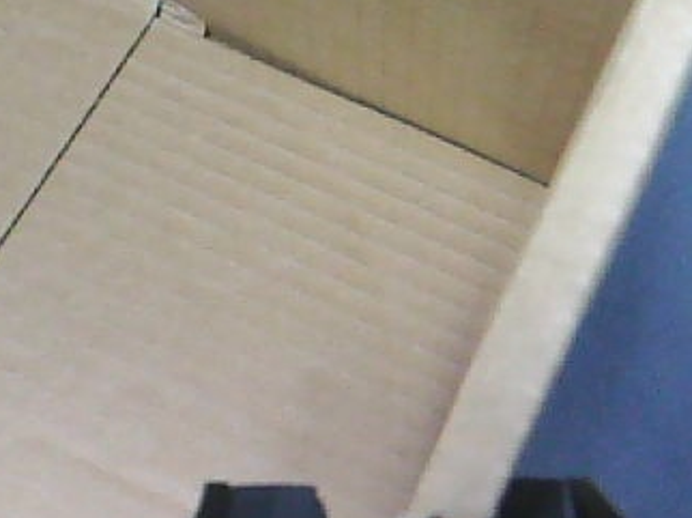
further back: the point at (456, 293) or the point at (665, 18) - the point at (456, 293)
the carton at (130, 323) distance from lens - 307 millimeters
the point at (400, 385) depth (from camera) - 288 millimeters
